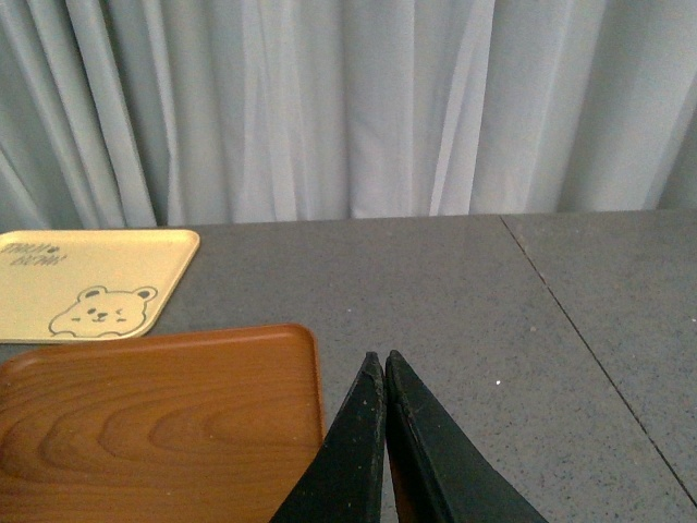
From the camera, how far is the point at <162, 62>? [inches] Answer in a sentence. The point at <162, 62> lies at roughly 20.9 in from the camera.
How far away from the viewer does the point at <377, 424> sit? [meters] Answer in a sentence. The z-distance from the camera to the point at <377, 424> is 0.074 m.
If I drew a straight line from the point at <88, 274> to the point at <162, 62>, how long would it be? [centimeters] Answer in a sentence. From the point at <88, 274> to the point at <162, 62> it is 28.4 cm.
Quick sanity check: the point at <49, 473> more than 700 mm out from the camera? No
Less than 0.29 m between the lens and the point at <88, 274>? No
